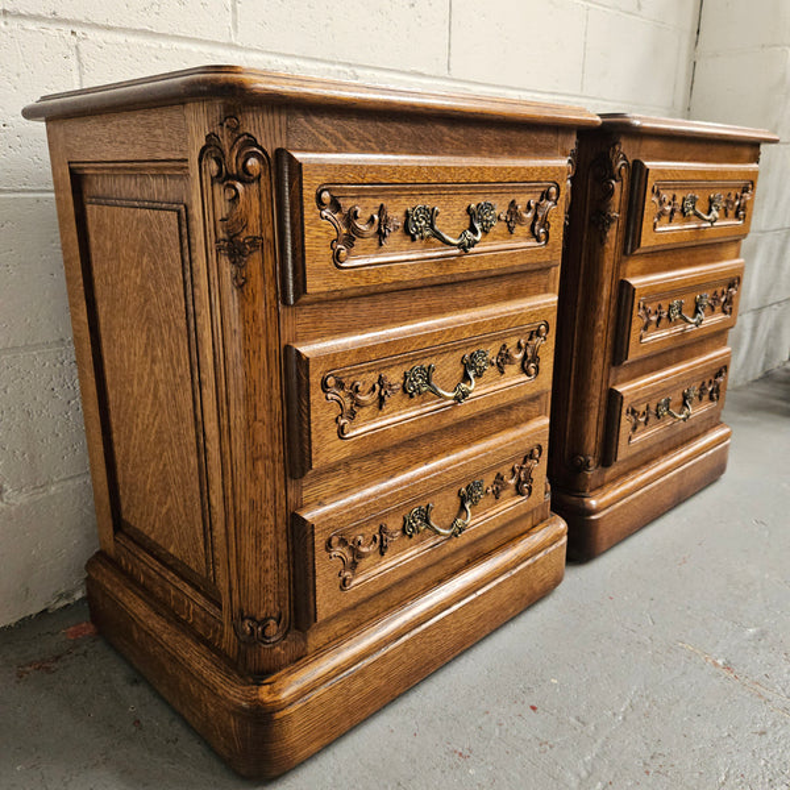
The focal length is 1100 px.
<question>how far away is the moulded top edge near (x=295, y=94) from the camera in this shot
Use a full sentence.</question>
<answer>In this image, the depth of the moulded top edge near (x=295, y=94) is roughly 959 millimetres.</answer>
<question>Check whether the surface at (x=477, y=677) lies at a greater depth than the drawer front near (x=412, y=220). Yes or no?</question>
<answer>Yes</answer>
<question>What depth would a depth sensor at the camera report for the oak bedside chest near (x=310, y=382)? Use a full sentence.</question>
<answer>Looking through the camera, the oak bedside chest near (x=310, y=382) is about 1036 millimetres away.</answer>
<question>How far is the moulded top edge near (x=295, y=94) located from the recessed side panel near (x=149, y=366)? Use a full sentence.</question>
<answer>Measured point to point, the moulded top edge near (x=295, y=94) and the recessed side panel near (x=149, y=366) are 343 millimetres apart.</answer>
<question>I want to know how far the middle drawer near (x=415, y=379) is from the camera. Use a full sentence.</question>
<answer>In camera coordinates, the middle drawer near (x=415, y=379) has a depth of 1136 millimetres.</answer>
